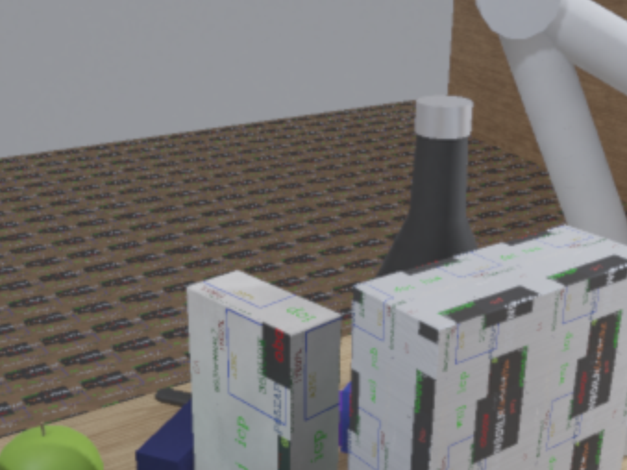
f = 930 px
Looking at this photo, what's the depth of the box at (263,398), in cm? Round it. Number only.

53

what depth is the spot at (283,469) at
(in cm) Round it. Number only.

53

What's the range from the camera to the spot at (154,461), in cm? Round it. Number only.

63

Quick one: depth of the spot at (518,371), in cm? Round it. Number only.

44

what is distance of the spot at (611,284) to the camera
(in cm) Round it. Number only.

47

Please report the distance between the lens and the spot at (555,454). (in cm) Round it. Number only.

48

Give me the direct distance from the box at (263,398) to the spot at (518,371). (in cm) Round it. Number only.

16

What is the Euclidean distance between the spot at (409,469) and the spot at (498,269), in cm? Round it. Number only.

11

